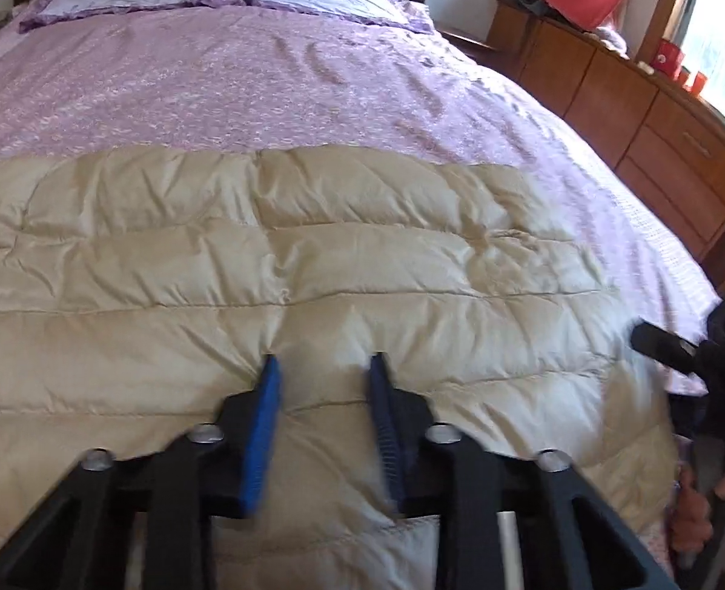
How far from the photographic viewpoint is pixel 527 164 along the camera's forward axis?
0.445 metres

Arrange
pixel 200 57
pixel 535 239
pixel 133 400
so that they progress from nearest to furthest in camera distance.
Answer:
pixel 133 400 < pixel 535 239 < pixel 200 57

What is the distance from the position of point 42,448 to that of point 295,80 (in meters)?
0.488

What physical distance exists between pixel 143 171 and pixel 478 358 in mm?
172

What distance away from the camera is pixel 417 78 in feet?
1.890

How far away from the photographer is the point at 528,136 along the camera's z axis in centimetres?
53.8

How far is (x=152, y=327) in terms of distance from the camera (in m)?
0.118

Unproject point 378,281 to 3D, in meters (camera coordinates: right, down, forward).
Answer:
(0.007, -0.005, 0.153)

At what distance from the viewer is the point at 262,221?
6.30 inches

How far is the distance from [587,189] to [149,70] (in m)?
0.657

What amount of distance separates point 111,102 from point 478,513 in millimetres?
469

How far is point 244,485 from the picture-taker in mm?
64

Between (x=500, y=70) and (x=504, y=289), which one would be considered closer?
(x=504, y=289)

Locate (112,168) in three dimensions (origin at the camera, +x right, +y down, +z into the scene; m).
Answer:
(-0.121, -0.061, 0.143)

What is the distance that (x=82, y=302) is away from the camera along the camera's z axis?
11.3 centimetres

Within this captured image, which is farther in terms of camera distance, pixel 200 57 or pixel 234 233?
pixel 200 57

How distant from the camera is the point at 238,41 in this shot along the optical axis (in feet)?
1.768

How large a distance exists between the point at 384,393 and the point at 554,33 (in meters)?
1.999

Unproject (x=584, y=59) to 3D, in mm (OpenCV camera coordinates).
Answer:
(1050, -1031, 1192)

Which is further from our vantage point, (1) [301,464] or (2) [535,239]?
(2) [535,239]

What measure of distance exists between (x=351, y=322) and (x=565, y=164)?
1.775ft

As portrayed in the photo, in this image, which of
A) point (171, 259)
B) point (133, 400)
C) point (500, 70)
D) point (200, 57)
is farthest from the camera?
point (500, 70)

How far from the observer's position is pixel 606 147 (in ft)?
4.032
